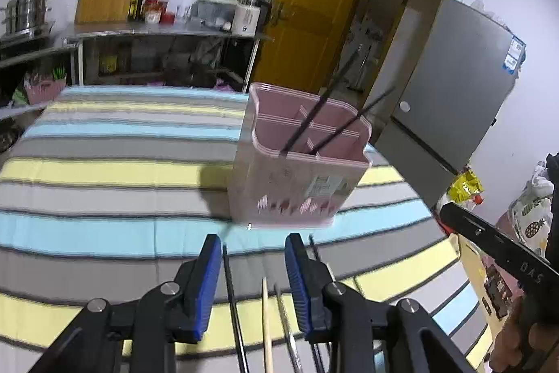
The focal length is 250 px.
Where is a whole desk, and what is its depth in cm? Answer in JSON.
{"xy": [101, 181], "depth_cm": 28.1}
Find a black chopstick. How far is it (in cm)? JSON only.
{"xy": [233, 307], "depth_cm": 21.8}
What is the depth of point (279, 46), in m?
1.582
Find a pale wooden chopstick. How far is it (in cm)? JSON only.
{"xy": [266, 336], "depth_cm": 20.1}
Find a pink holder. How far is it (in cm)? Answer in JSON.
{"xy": [295, 166], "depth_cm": 24.7}
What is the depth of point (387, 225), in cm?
35.8
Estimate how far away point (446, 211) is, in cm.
15.4
